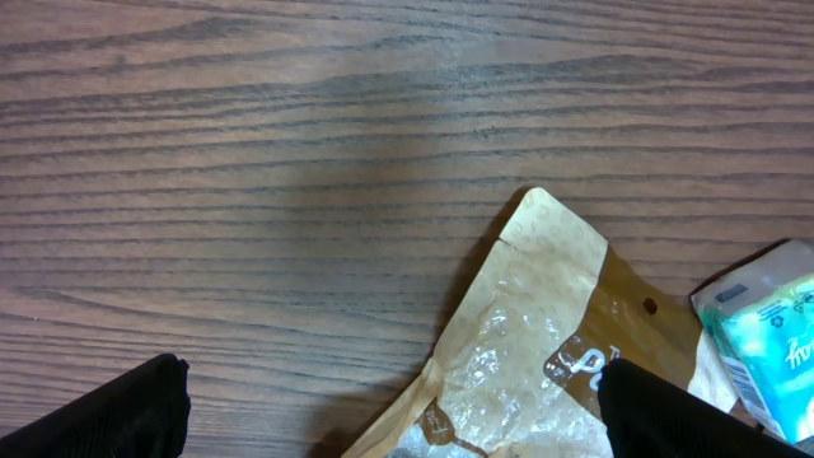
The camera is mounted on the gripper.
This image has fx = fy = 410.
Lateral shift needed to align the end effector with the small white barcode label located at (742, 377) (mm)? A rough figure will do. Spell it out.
Right one hundred fifty millimetres
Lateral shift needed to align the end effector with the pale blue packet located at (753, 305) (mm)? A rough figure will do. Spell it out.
Right one hundred forty-one millimetres
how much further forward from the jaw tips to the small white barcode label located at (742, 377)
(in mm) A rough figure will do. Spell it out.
Sixty-seven millimetres
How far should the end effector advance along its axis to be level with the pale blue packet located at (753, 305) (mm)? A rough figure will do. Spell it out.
Sixty-six millimetres
